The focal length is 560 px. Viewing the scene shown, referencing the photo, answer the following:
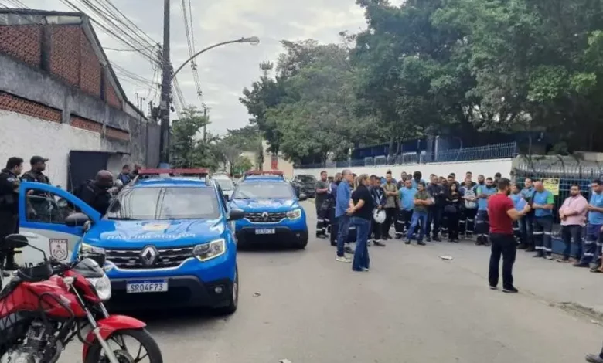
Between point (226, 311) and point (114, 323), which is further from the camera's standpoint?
point (226, 311)

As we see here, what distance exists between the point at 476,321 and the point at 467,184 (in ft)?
29.6

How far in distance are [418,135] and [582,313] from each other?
100.0ft

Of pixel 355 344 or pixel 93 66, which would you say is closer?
pixel 355 344

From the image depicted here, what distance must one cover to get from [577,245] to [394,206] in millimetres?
4871

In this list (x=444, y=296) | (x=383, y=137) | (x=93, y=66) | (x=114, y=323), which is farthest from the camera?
(x=383, y=137)

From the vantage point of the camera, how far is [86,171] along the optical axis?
1719 cm

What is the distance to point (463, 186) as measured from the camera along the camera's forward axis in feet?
51.3

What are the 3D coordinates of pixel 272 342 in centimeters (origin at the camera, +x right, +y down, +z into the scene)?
(-31, 171, 591)

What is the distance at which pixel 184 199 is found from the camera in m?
7.89

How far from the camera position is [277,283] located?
8.98 m

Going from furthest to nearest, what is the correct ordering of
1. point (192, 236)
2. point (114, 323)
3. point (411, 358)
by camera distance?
point (192, 236) → point (411, 358) → point (114, 323)

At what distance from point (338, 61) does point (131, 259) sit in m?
40.6

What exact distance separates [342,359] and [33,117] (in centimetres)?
1144

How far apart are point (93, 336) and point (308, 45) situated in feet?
204

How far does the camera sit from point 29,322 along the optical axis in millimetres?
4129

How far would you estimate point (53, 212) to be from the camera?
7410 millimetres

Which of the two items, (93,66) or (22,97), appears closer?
(22,97)

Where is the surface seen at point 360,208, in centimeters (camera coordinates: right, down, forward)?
(107, 50, 1014)

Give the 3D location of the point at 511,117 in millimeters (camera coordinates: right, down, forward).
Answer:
(10026, -3084, 26672)

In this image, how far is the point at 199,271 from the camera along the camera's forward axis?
627 cm

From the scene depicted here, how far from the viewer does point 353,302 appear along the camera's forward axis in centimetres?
778

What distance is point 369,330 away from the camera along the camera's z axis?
643 centimetres
